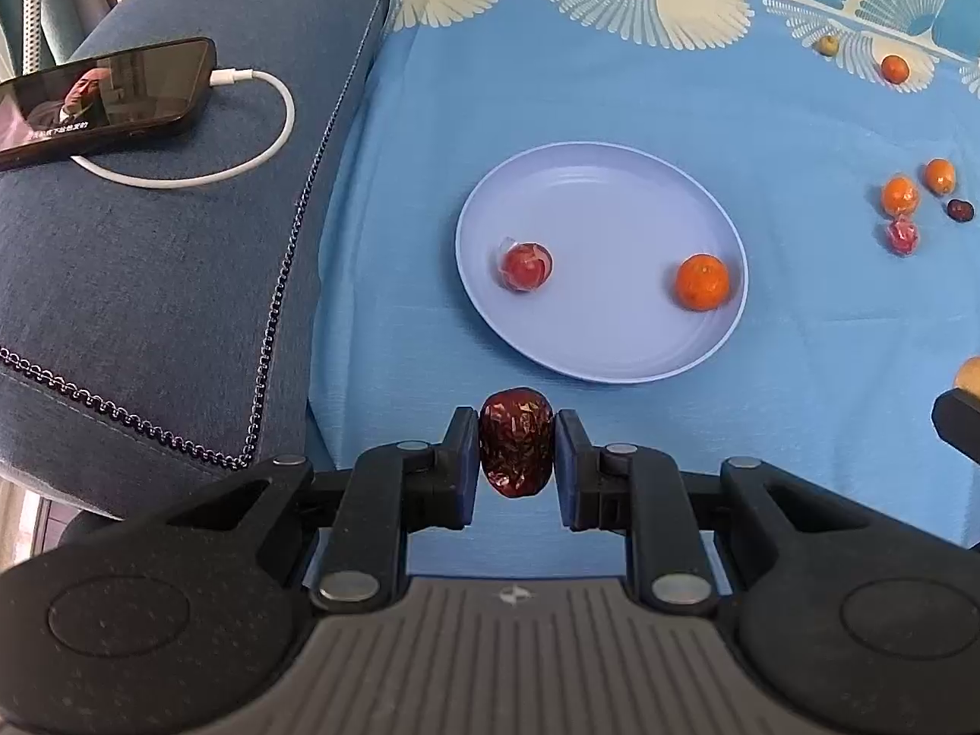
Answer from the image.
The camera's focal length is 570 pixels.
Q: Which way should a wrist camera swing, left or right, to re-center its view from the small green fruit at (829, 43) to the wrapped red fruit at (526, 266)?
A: Left.
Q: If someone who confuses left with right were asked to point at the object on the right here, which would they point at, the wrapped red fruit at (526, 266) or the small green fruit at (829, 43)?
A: The wrapped red fruit.
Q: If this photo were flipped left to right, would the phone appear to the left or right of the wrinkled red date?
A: Right.
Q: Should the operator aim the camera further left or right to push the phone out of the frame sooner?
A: Right.
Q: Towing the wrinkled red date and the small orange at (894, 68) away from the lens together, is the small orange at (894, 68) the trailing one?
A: No.
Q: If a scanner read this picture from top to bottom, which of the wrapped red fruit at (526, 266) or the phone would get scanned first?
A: The phone.
